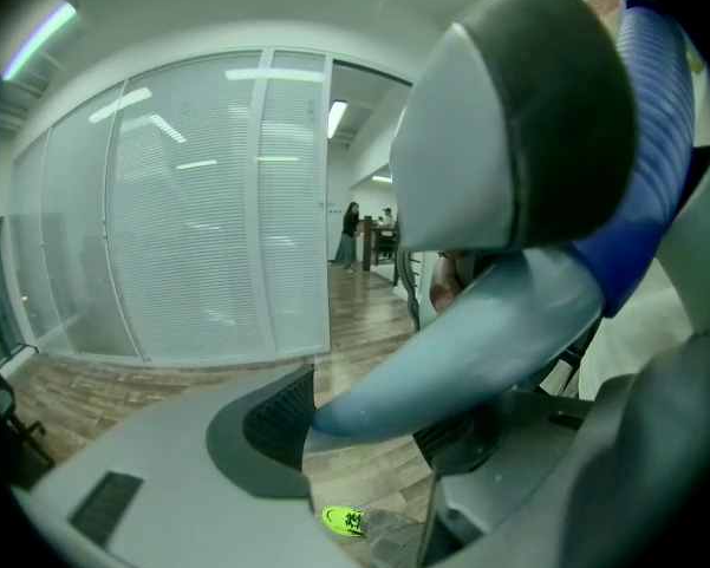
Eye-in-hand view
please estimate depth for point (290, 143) 984 millimeters
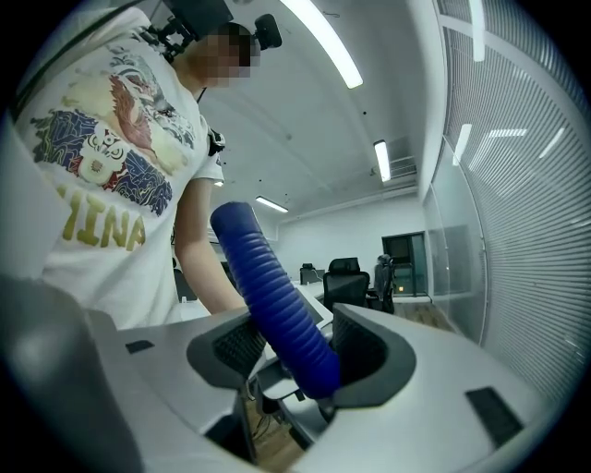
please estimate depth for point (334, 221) 4795 millimeters
